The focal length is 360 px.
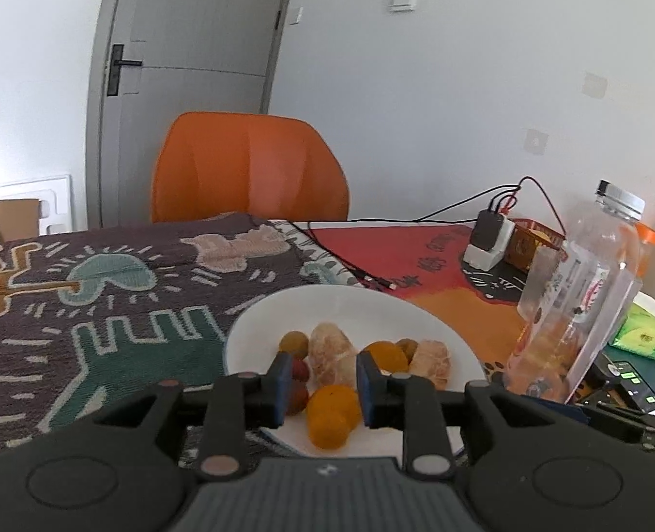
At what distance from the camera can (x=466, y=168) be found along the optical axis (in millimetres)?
869

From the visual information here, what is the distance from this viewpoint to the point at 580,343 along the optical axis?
26.8 centimetres

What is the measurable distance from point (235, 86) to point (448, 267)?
4.766ft

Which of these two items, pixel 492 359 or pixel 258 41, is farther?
pixel 258 41

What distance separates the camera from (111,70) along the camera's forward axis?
1.176 meters

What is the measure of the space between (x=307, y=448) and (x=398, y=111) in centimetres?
104.9

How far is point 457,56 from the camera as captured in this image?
0.816 metres

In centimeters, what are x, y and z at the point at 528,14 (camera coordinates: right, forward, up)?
(48.8, 61.3, 61.5)

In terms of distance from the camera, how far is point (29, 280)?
0.993ft

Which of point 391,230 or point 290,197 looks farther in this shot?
point 290,197

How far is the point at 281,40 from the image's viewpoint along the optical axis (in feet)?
5.011

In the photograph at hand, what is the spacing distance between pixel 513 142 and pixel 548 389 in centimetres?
65.7

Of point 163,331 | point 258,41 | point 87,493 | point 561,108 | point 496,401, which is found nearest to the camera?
point 87,493

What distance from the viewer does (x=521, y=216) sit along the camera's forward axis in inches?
30.08

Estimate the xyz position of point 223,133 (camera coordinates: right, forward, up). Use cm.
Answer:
(-23.7, 76.2, 30.4)

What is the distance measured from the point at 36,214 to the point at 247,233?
136.0 centimetres

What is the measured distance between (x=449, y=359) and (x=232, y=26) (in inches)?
67.75

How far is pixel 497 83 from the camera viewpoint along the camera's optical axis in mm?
740

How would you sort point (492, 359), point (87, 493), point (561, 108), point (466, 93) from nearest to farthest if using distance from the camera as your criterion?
point (87, 493) → point (492, 359) → point (561, 108) → point (466, 93)

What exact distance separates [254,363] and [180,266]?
193mm

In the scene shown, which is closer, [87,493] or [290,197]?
[87,493]

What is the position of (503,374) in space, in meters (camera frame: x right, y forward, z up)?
(0.187, 0.338, -0.115)

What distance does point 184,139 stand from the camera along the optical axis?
68.8 cm
